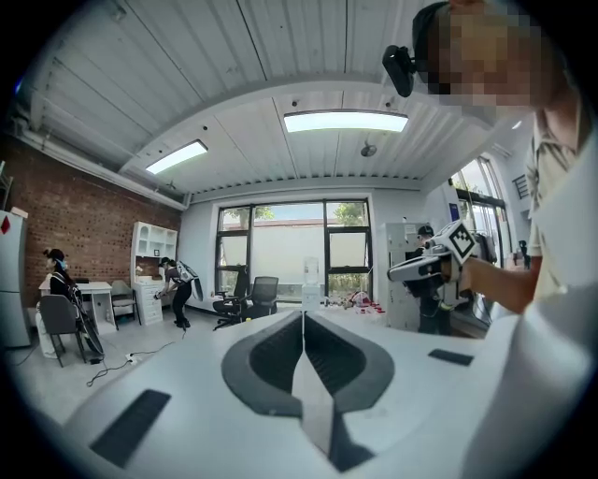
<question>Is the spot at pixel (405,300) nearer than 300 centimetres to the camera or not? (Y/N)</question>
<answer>Y</answer>
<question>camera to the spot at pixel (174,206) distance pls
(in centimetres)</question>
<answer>277 centimetres</answer>
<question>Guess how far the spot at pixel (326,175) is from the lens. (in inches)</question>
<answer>104 inches</answer>
